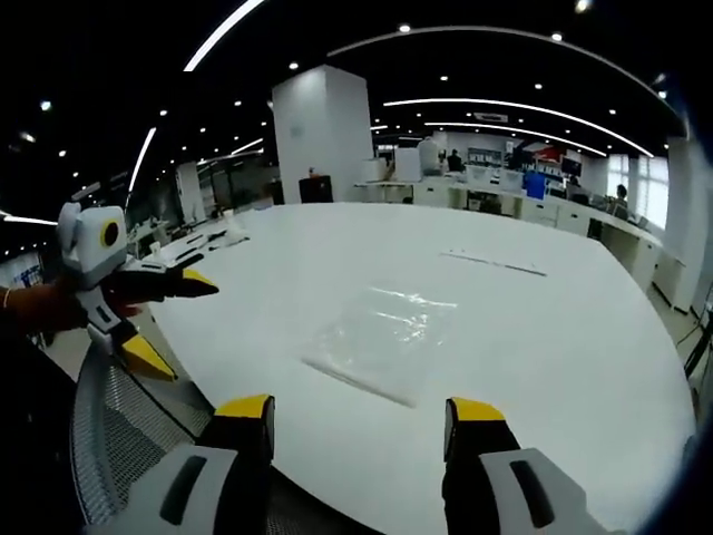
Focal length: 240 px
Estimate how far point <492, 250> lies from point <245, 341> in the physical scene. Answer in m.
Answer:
I get 0.658 m.
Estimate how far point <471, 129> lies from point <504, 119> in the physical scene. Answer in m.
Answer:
I get 1.053 m.
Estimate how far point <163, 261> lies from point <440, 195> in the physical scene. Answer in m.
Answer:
I get 2.408 m.
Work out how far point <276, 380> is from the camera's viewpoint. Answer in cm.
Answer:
Depth: 27.7 cm.
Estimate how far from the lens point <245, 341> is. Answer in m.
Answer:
Somewhere near 0.346 m.
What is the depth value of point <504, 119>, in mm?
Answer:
Looks like 4026 mm.
